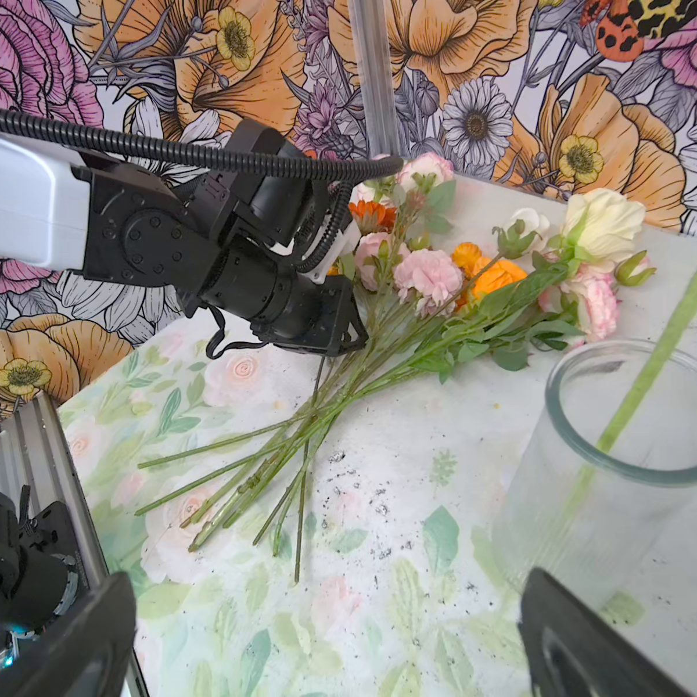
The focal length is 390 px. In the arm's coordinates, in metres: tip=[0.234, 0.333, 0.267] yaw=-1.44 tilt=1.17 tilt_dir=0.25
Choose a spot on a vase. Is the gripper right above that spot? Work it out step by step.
Vase: pixel (591, 504)
Where the gripper would land: (415, 671)
Error right in the image ≈ 0.098 m
Error up in the image ≈ 0.044 m
Image right, in the arm's axes = (cos(yaw), sin(yaw)) = (cos(-1.44), sin(-1.44)) = (0.130, -0.991)
Image up, in the arm's axes = (-sin(yaw), cos(yaw)) = (0.991, 0.130)
Move = error right × image right + error up × image up = 0.098 × (0.130, -0.991) + 0.044 × (0.991, 0.130) = (0.056, -0.091) m
Target = tip + move = (0.234, 0.333) + (0.056, -0.091) = (0.290, 0.242) m
Distance to move = √(0.056² + (-0.091)²) = 0.107 m
Lined up (within 0.02 m)? 0.107 ≥ 0.02, so no
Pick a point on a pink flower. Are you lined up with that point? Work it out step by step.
Pink flower: pixel (428, 274)
Where the gripper would land: (415, 671)
Error right in the image ≈ 0.070 m
Error up in the image ≈ 0.331 m
Image right, in the arm's axes = (cos(yaw), sin(yaw)) = (cos(-1.44), sin(-1.44)) = (0.130, -0.991)
Image up, in the arm's axes = (-sin(yaw), cos(yaw)) = (0.991, 0.130)
Move = error right × image right + error up × image up = 0.070 × (0.130, -0.991) + 0.331 × (0.991, 0.130) = (0.337, -0.026) m
Target = tip + move = (0.234, 0.333) + (0.337, -0.026) = (0.571, 0.307) m
Distance to move = √(0.337² + (-0.026)²) = 0.338 m
Lined up (within 0.02 m)? 0.338 ≥ 0.02, so no
